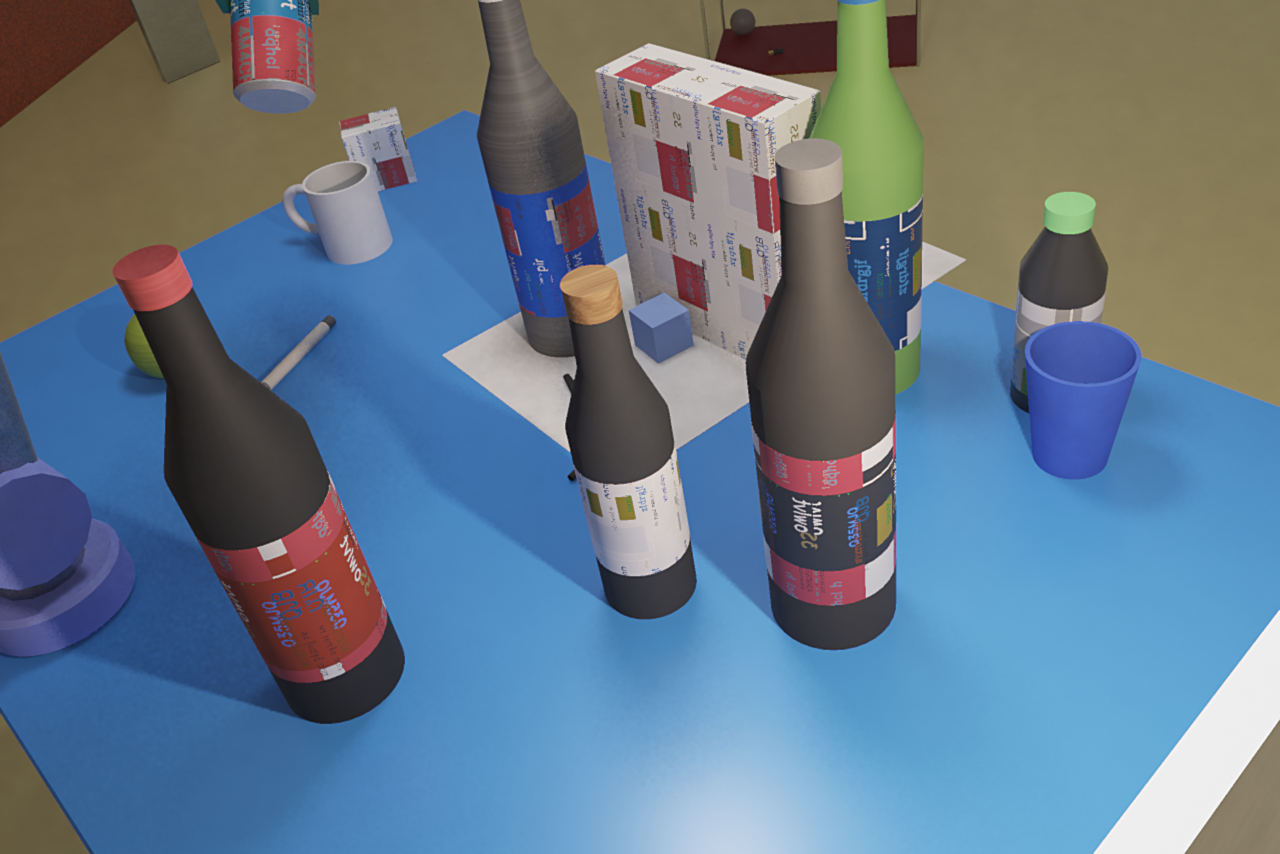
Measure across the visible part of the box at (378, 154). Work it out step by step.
Real size ≈ 7.8 cm
Edges: (366, 114), (388, 188)
Size in the image = √((388 − 366)² + (188 − 114)²) = 77 px
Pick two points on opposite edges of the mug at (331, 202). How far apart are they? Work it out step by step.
Real size ≈ 9.8 cm
Edges: (320, 168), (352, 263)
Size in the image = √((352 − 320)² + (263 − 168)²) = 100 px
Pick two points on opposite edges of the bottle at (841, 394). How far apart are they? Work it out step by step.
Real size ≈ 7.3 cm
Edges: (748, 394), (895, 394)
Size in the image = 895 − 748 = 147 px
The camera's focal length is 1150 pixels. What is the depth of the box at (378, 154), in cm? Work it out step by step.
Distance = focal length × real size ÷ size in the image = 1150 × 7.8 ÷ 77 = 116.5 cm
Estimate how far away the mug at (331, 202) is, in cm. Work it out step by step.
Distance = focal length × real size ÷ size in the image = 1150 × 9.8 ÷ 100 = 112.7 cm
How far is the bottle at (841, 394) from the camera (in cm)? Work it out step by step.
Distance = focal length × real size ÷ size in the image = 1150 × 7.3 ÷ 147 = 57.1 cm
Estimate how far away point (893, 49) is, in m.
2.834
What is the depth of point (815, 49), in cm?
290.2
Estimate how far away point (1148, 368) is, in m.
0.830
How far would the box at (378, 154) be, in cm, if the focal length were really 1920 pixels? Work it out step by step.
Distance = focal length × real size ÷ size in the image = 1920 × 7.8 ÷ 77 = 194.5 cm
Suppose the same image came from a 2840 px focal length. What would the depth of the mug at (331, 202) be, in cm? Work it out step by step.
Distance = focal length × real size ÷ size in the image = 2840 × 9.8 ÷ 100 = 278.3 cm
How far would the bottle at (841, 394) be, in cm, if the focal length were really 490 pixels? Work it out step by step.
Distance = focal length × real size ÷ size in the image = 490 × 7.3 ÷ 147 = 24.3 cm
